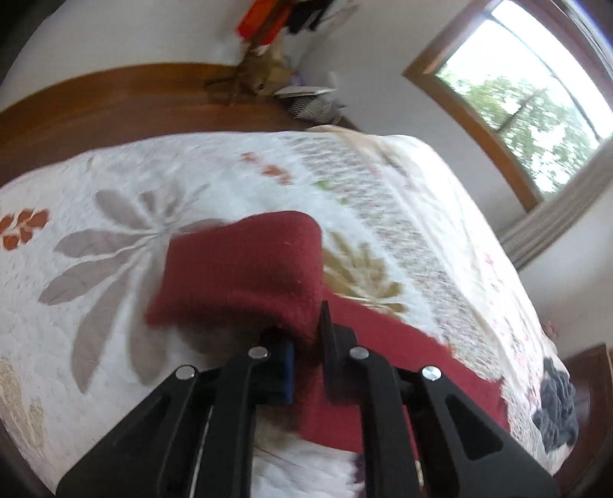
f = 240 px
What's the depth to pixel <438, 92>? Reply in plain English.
Measured from the camera, pixel <438, 92> is 1.320 m away.
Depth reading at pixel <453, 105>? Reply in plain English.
The camera depth at pixel <453, 105> is 1.302 m.
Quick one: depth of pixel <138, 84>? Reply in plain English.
The z-distance from the camera to pixel <138, 84> is 1.052 m.
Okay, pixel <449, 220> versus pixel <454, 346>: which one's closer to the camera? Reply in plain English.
Pixel <449, 220> and pixel <454, 346> differ in depth, and the closer of them is pixel <454, 346>.
